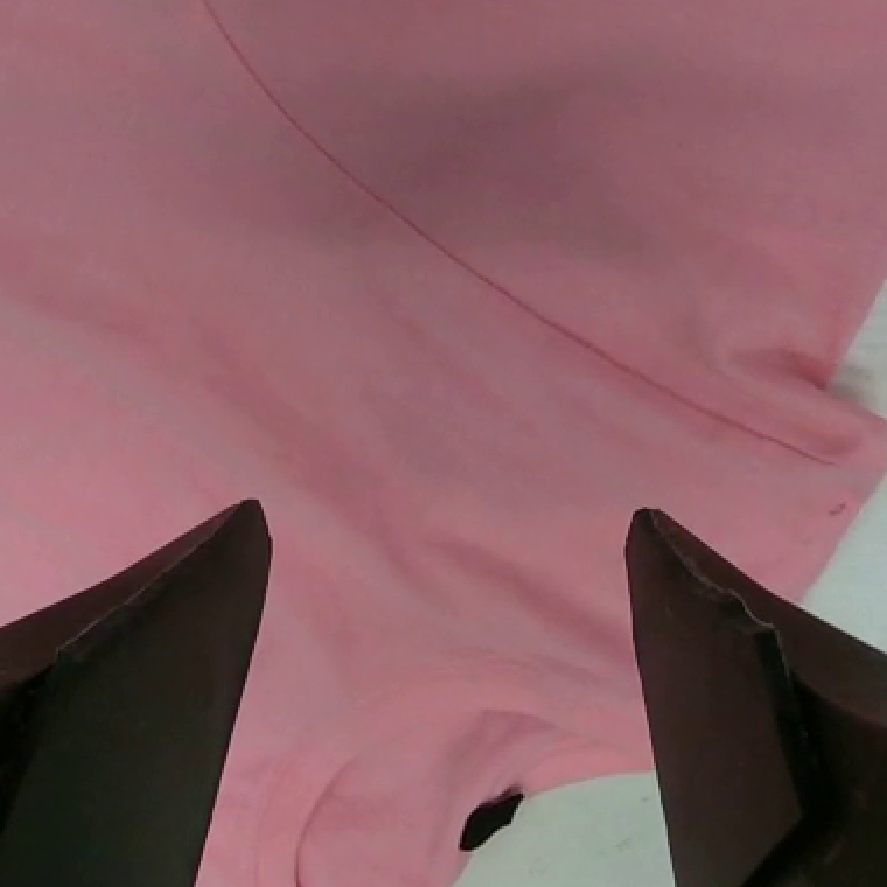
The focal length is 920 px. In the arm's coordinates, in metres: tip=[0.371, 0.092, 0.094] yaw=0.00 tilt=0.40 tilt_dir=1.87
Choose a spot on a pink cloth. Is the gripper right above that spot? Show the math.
Pink cloth: at (449, 208)
Going straight down, the gripper lands at: (499, 336)
Gap right in the picture ~ -0.011 m
Gap up in the picture ~ 0.030 m
Picture right, in the arm's axes = (cos(yaw), sin(yaw)) = (cos(0.00), sin(0.00)) = (1.000, 0.000)
Picture up, in the arm's axes = (-sin(yaw), cos(yaw)) = (0.000, 1.000)
Move = gap right * picture right + gap up * picture up = -0.011 * (1.000, 0.000) + 0.030 * (0.000, 1.000) = (-0.011, 0.030) m
Goal = tip + move = (0.371, 0.092) + (-0.011, 0.030) = (0.360, 0.122) m
Length of the move = sqrt((-0.011)**2 + 0.030**2) = 0.032 m
Lined up (within 0.02 m)? 0.032 >= 0.02, so no
